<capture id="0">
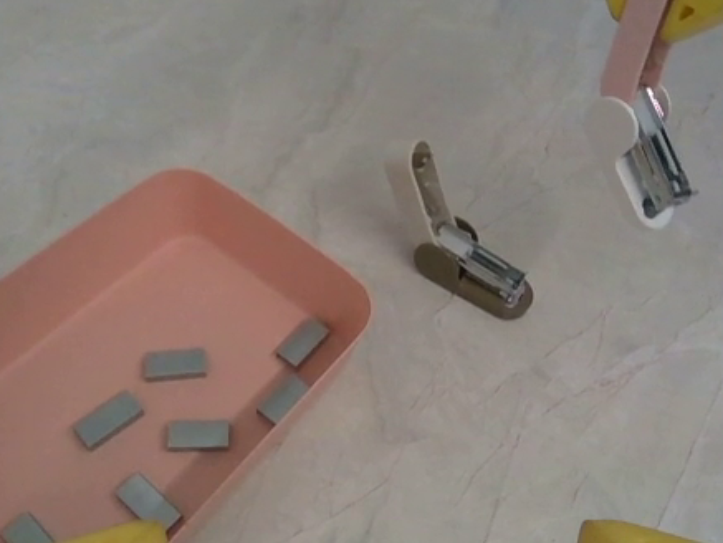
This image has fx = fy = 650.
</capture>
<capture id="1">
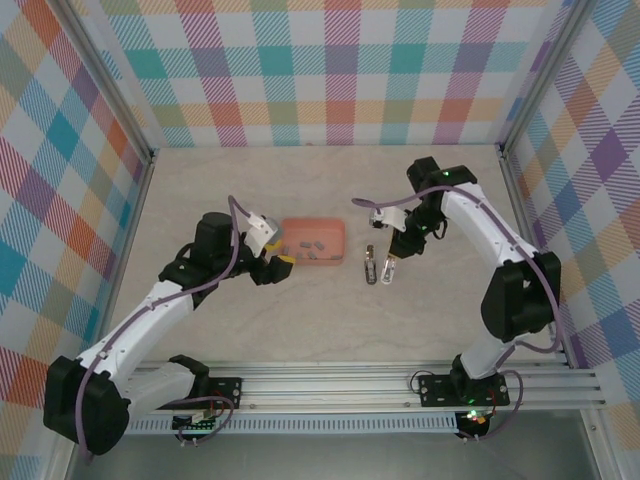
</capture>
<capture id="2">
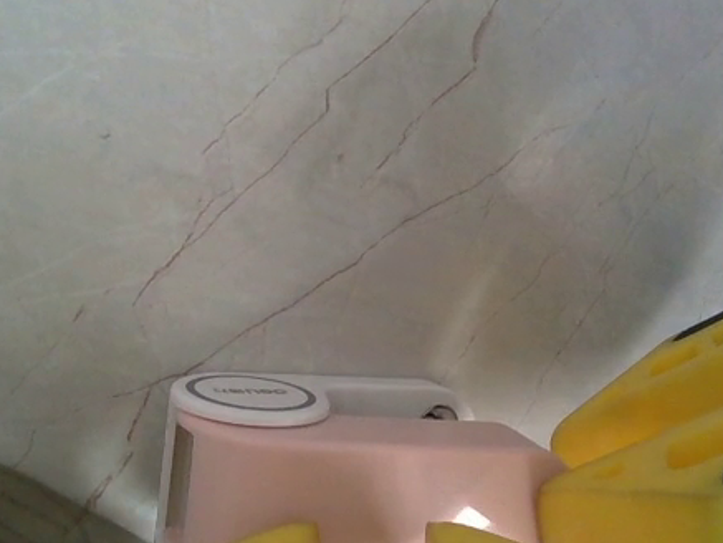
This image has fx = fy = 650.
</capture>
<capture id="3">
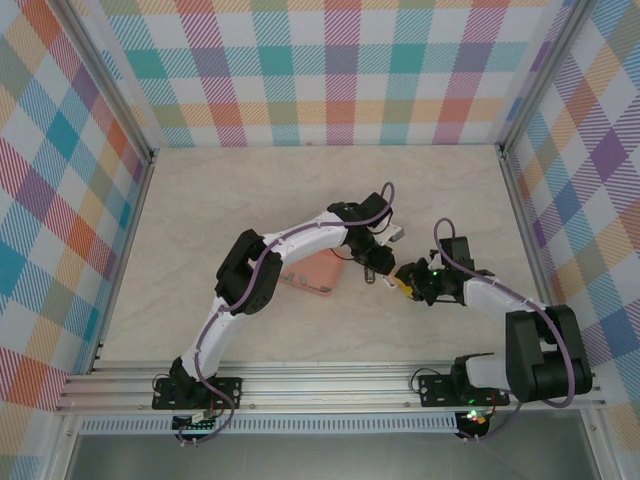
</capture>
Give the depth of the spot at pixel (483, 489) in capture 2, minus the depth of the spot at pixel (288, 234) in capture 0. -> -0.206 meters
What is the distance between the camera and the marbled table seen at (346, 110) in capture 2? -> 0.124 meters
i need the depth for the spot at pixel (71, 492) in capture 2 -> 0.107 meters
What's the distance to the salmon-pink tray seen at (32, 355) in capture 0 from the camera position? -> 0.297 meters
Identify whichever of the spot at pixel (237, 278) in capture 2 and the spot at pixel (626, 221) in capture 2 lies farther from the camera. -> The spot at pixel (626, 221) in capture 2
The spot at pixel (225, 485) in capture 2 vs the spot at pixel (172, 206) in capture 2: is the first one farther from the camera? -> No
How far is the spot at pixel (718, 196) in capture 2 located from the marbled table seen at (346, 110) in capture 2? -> 0.112 meters
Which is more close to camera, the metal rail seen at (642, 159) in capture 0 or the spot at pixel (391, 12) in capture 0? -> The metal rail seen at (642, 159) in capture 0
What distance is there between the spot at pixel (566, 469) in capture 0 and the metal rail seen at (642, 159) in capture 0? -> 0.144 meters
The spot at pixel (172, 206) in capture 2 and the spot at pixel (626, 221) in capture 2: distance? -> 0.109 meters
